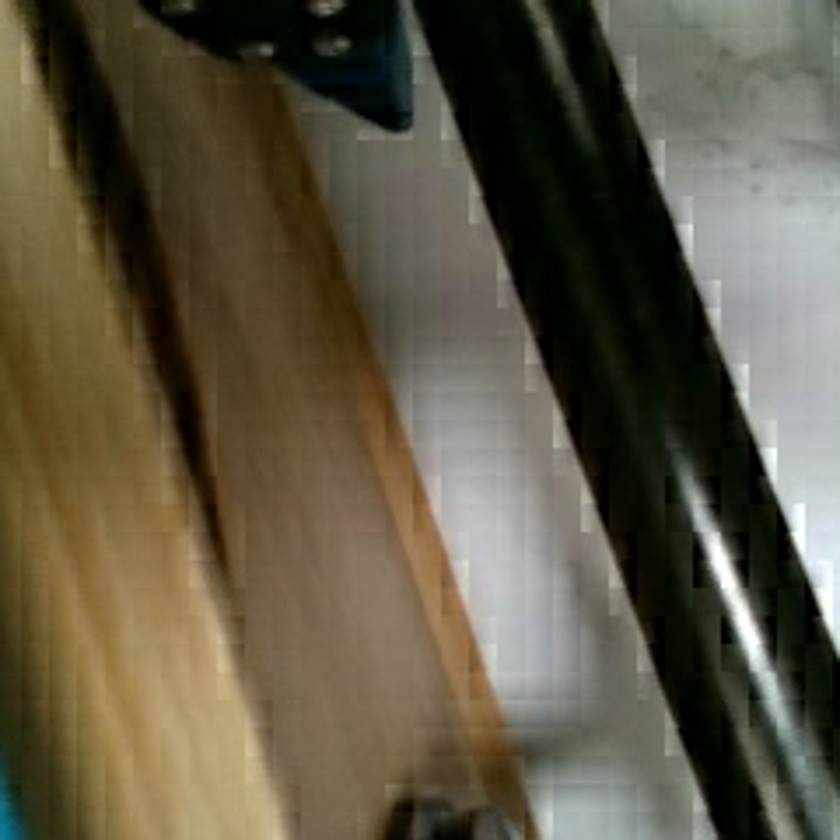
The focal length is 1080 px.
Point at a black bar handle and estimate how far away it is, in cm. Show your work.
Position in the image: (659, 456)
Edges: (578, 457), (737, 393)
Apparent size = sqrt((737 - 578)^2 + (457 - 393)^2) = 171 px
True size ≈ 2.0 cm
Depth = focal length * true size / apparent size = 1080 * 2.0 / 171 = 12.6 cm
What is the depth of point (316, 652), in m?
0.119
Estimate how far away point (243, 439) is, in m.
0.118
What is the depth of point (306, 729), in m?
0.106
